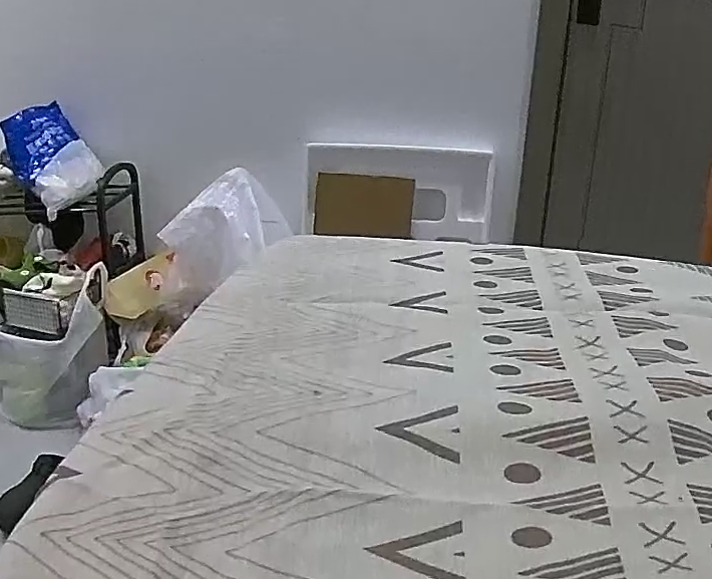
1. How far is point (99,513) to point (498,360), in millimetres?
255 mm
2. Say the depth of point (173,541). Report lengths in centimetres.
31.4 cm
